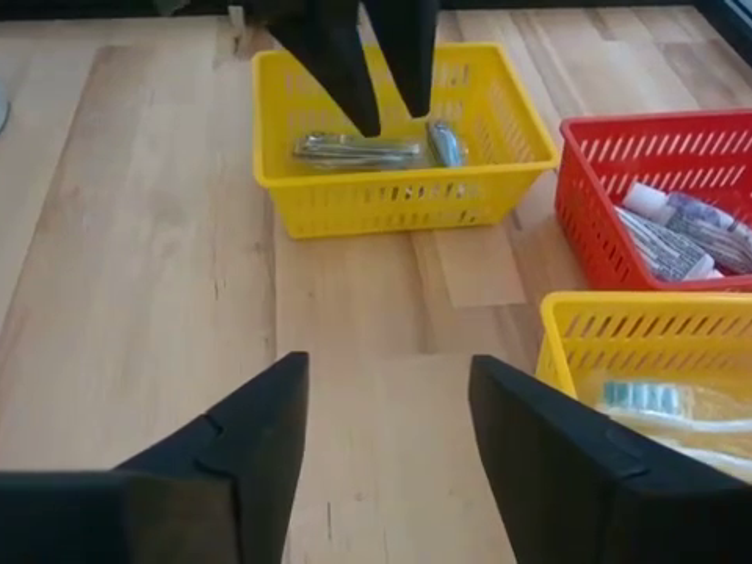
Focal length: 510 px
how far up or down should you move the gripper, in its own frame, to line up on the red basket at (732, 149)?
Answer: Up 2.5 centimetres
how far left-right is the red basket at (732, 149) relative to the hand
Answer: Right 21.6 centimetres
How far in the gripper's pointing direction does the red basket at (732, 149) lie beyond the fingertips?
Answer: 21.4 centimetres
